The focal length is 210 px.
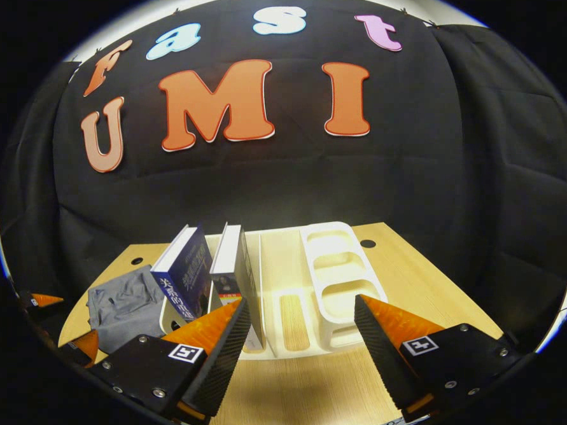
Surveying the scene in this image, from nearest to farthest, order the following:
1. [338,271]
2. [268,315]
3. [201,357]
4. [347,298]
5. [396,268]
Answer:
[201,357] < [347,298] < [338,271] < [268,315] < [396,268]

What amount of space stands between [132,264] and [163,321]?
48.1cm

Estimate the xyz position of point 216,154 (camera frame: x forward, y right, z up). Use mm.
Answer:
(571, -205, 199)

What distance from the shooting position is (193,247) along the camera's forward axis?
0.29m

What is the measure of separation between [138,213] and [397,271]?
2.942 ft

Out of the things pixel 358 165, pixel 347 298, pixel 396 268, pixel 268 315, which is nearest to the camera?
pixel 347 298

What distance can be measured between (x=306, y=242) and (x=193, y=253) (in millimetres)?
195

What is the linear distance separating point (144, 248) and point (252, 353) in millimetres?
667

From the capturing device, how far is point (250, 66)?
1.406 feet

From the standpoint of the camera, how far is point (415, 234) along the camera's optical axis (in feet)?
2.56

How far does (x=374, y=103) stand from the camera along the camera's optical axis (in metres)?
0.51

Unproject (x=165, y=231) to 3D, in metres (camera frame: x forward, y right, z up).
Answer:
(0.707, -0.469, -0.085)

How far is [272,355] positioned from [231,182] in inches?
21.56

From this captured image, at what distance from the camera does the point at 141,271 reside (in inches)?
18.40

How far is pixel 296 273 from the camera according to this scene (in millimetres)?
443

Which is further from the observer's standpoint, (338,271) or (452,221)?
(452,221)

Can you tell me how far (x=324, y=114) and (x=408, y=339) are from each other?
61.0 cm

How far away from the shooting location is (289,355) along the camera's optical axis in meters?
0.28

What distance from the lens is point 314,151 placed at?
0.59m

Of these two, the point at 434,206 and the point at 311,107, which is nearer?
the point at 311,107

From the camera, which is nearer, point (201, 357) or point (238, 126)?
point (201, 357)

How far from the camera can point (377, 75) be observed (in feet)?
1.49

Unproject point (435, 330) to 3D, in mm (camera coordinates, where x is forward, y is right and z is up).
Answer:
(67, 80, -71)
